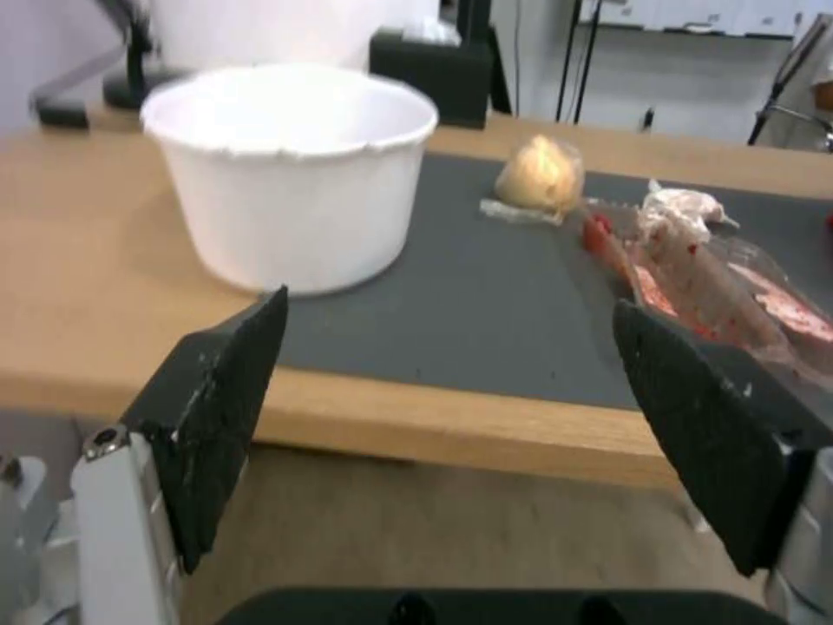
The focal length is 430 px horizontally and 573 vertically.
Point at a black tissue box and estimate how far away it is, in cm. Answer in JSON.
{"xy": [452, 75], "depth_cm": 67.6}
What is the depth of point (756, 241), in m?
0.469
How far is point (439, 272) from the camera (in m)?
0.369
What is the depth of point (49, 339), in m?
0.279
